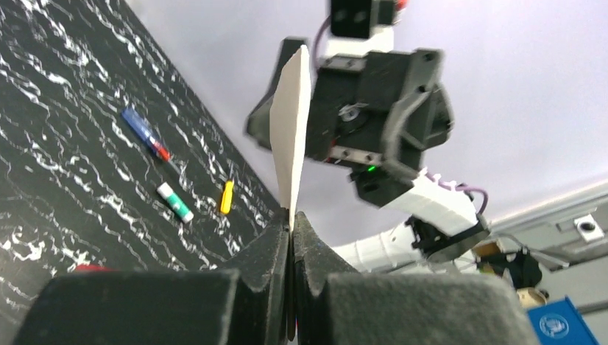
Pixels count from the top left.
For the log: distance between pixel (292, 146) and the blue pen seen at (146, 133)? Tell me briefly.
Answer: About 22.2 inches.
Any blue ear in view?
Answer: No
